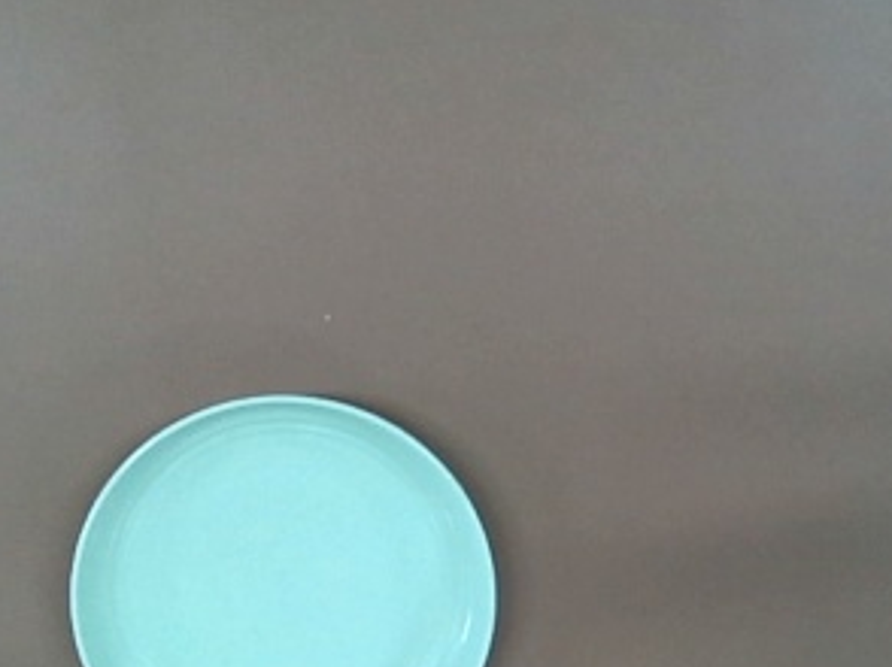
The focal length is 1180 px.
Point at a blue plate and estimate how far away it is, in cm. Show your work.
Position in the image: (286, 592)
Endpoints: (71, 598), (493, 598)
Span in pixels = 493 - 71 = 422 px
Real span ≈ 19.7 cm
Distance from the camera = focal length × real span / span in pixels = 1180 × 19.7 / 422 = 55.1 cm
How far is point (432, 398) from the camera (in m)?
0.56
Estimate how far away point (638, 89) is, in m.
0.53
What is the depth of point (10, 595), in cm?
57.1
